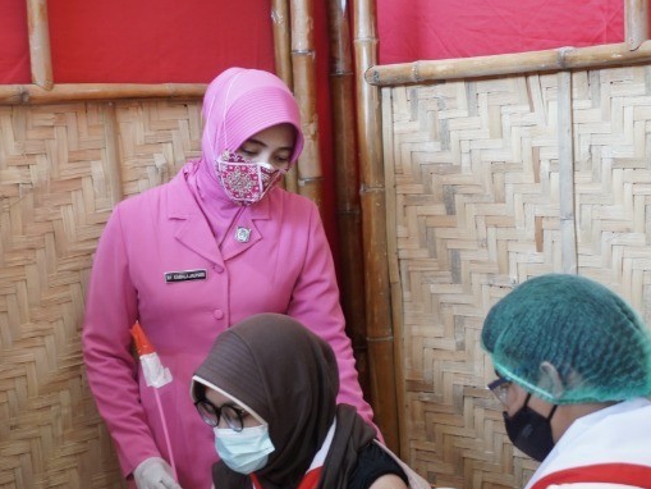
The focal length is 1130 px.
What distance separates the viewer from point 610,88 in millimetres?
3077

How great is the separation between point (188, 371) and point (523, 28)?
1.39m

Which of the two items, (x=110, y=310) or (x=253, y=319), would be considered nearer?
(x=253, y=319)

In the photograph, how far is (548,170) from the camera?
10.6ft

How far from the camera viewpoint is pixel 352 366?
3.11m

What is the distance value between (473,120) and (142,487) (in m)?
1.44

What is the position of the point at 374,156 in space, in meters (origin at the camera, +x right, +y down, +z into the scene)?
(0.15, -0.28, 3.62)

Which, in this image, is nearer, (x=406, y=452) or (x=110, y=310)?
(x=110, y=310)

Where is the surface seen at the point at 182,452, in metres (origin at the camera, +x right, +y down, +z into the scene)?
(-0.38, 0.56, 2.98)

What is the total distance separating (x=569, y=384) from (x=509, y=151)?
146 cm

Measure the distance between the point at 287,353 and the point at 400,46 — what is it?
62.9 inches

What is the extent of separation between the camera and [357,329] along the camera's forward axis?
387 cm

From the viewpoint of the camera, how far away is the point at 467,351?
11.3ft

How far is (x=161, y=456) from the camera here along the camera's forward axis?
299 centimetres

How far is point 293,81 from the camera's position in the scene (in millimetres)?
3807

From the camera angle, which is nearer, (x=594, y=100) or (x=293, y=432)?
(x=293, y=432)

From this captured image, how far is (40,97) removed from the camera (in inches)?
123

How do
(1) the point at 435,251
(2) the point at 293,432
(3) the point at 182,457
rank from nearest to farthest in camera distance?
(2) the point at 293,432, (3) the point at 182,457, (1) the point at 435,251

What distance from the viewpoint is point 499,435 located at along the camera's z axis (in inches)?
132

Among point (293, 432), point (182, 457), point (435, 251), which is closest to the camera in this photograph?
point (293, 432)

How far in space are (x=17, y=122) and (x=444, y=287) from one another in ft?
4.48

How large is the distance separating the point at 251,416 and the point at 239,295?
28.2 inches

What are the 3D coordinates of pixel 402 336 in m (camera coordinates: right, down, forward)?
(0.24, 0.29, 3.62)
